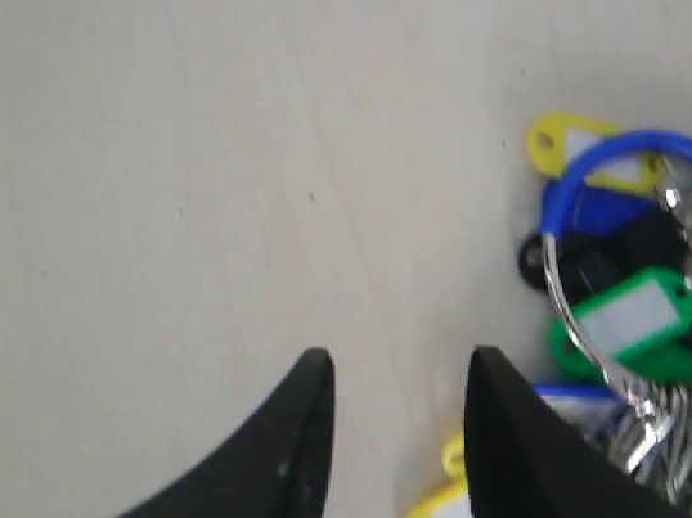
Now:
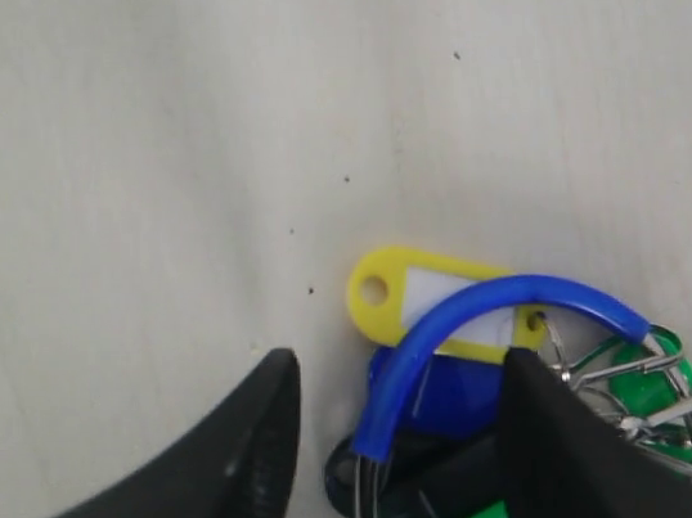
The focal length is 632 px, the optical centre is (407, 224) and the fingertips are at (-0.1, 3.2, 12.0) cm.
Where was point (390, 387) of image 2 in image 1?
[556, 207]
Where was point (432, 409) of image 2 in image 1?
[586, 215]
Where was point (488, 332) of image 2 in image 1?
[621, 168]
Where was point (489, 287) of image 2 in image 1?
[620, 140]
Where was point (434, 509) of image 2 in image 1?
[588, 281]
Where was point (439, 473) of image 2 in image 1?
[592, 258]
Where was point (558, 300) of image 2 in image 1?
[668, 148]
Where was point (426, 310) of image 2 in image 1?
[578, 157]
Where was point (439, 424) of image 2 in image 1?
[590, 226]
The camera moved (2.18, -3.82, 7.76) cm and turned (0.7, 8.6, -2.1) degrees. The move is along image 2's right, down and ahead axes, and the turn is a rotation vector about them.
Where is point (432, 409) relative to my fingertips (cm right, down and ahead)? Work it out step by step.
Same point in image 1: (586, 215)
Lens distortion: small
Corrected for the turn = (586, 215) rotated by (-0.7, -8.6, 2.1) degrees = (487, 228)
Disparity in y = 228 - 409 = -181 px
Pixels from centre = 228 - 224 = 4 px
Depth = (focal length × move down - pixels from centre × move ahead) / disparity = (632 × (-3.82) - 4 × 7.76) / (-181) = (-2414.24 - 31.04) / (-181) = -2445.28 / (-181) = 13.5 cm
Right of the camera = (x - centre x) × depth / focal length = (432 - 407) × 13.5 / 632 = 0.5 cm
Down from the camera = (y - centre y) × depth / focal length = (409 - 224) × 13.5 / 632 = 4.0 cm
From the fingertips = (right, down, depth) - fingertips = (0.5, 4.0, 13.5) - (-0.1, 3.2, 12.0) = (0.6, 0.8, 1.5) cm
If I closed now, would that point be between the fingertips? maybe
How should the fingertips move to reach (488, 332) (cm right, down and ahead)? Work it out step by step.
Same point in image 1: (621, 168)
Lens distortion: small
Corrected for the turn = (621, 168) rotated by (-0.7, -8.6, 2.1) degrees = (521, 184)
Disparity in y = 184 - 332 = -148 px
Pixels from centre = 184 - 224 = -40 px
Depth = (focal length × move down - pixels from centre × move ahead) / disparity = (632 × (-3.82) - (-40) × 7.76) / (-148) = (-2414.24 - (-310.4)) / (-148) = -2103.84 / (-148) = 14.2 cm
Right of the camera = (x - centre x) × depth / focal length = (488 - 407) × 14.2 / 632 = 1.8 cm
Down from the camera = (y - centre y) × depth / focal length = (332 - 224) × 14.2 / 632 = 2.4 cm
From the fingertips = (right, down, depth) - fingertips = (1.8, 2.4, 14.2) - (-0.1, 3.2, 12.0) = (1.9, -0.8, 2.2) cm
If I closed now, would that point be between the fingertips? no
